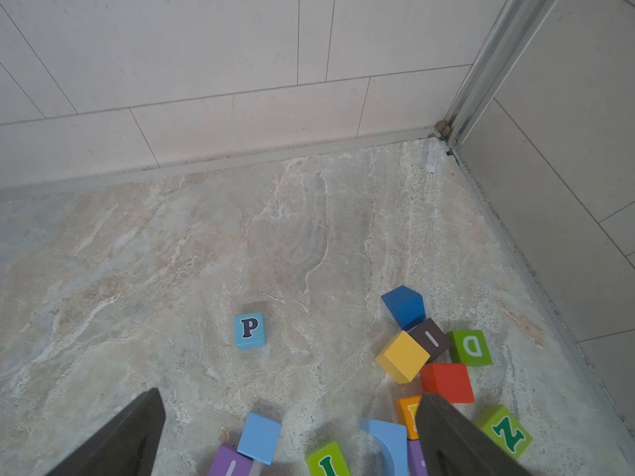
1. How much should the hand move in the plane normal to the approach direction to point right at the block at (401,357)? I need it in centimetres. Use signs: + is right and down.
(10.0, 9.7)
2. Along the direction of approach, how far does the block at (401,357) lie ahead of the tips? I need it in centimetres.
11.2
